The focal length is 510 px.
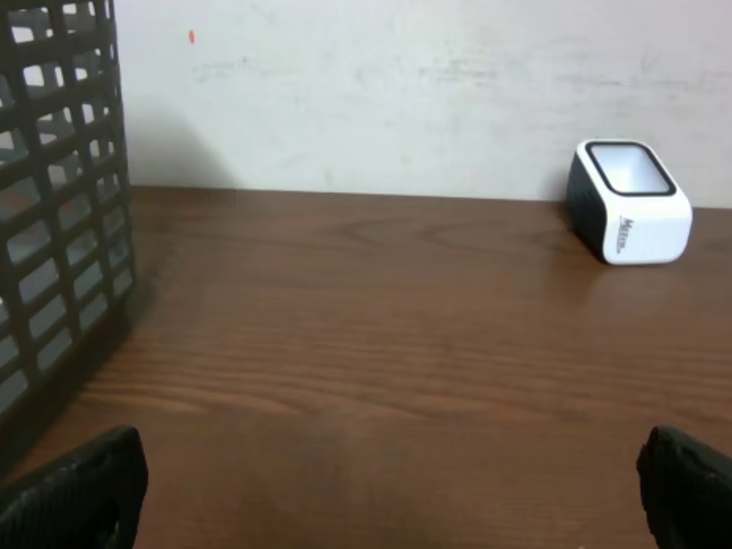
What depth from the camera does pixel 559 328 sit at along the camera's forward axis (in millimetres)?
400

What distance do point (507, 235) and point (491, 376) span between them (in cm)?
21.8

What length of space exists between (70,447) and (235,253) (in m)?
0.232

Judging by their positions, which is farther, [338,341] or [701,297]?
[701,297]

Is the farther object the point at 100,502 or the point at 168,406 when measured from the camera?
the point at 168,406

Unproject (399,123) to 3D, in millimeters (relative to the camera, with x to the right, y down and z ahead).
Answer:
(38, -167, 567)

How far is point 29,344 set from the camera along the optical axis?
26.9 centimetres

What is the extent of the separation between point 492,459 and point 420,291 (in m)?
0.177

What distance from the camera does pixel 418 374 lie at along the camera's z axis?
0.355 metres

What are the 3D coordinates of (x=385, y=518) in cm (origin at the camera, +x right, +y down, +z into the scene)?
(1.1, 12.7, 26.5)

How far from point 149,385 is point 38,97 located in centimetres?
18.4

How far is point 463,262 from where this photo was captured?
0.486 m

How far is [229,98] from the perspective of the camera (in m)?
0.561

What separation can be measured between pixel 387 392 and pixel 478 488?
3.45 inches

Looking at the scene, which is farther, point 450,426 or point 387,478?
point 450,426

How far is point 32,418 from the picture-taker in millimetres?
313

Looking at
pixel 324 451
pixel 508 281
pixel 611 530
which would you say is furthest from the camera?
pixel 508 281

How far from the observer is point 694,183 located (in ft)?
1.944

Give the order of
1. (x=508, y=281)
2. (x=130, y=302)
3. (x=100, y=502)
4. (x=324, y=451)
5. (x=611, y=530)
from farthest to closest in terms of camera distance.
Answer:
(x=508, y=281), (x=130, y=302), (x=324, y=451), (x=611, y=530), (x=100, y=502)

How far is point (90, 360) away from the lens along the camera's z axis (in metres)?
0.363

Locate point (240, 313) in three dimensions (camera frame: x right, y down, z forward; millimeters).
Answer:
(-99, 31, 412)

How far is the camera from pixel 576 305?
42.8 centimetres

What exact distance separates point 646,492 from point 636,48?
1.834 ft
